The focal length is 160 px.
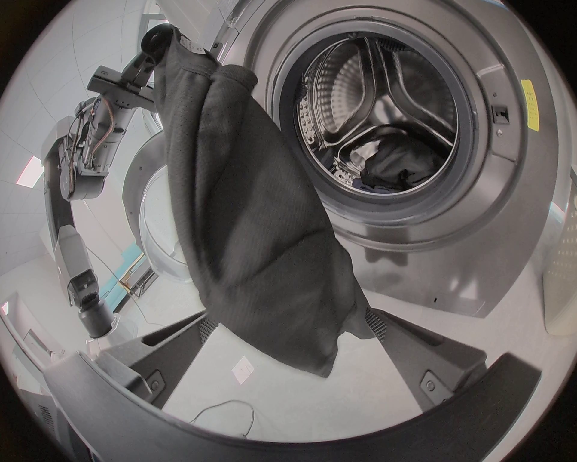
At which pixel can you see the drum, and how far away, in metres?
[403,163], 0.243 metres

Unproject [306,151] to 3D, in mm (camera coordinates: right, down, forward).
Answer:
(41, -184, 340)

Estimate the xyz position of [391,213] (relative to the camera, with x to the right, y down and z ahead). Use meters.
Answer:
(0.179, -0.030, 0.242)

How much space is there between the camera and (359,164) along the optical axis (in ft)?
1.659

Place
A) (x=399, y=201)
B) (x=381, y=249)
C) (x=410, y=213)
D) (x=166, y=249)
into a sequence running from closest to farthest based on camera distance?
(x=410, y=213)
(x=399, y=201)
(x=381, y=249)
(x=166, y=249)

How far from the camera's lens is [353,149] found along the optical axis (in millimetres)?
486

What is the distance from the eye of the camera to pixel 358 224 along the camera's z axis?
30.8cm

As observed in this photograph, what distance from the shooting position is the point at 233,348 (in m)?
0.519

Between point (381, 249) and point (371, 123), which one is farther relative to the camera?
point (371, 123)

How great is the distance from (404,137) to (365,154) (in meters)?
0.186

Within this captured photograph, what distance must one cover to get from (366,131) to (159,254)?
2.314 ft

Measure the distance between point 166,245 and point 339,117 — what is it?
651 mm

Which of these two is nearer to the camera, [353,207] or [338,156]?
[353,207]

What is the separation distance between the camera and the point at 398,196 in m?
0.267

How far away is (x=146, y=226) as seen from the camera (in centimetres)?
31.3

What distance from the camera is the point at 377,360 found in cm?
29.6

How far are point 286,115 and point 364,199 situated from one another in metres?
0.236

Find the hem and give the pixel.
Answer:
[289,336]

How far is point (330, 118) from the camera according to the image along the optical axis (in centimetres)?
45.4
